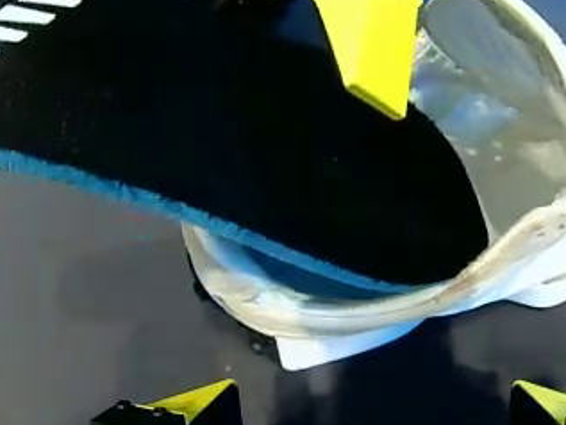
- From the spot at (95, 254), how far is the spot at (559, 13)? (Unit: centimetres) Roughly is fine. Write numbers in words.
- forty-nine centimetres
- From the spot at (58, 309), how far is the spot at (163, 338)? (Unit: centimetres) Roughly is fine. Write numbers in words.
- twelve centimetres
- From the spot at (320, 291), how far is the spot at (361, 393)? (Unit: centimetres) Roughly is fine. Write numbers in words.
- ten centimetres
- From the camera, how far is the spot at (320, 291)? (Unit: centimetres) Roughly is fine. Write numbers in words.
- thirteen centimetres
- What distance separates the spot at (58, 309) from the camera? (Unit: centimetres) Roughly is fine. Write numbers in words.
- twenty-seven centimetres
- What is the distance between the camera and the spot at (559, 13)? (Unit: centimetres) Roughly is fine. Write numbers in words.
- twenty-seven centimetres
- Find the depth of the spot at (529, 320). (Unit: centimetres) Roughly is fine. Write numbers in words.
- seventeen centimetres
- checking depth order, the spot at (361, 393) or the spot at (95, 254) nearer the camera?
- the spot at (361, 393)
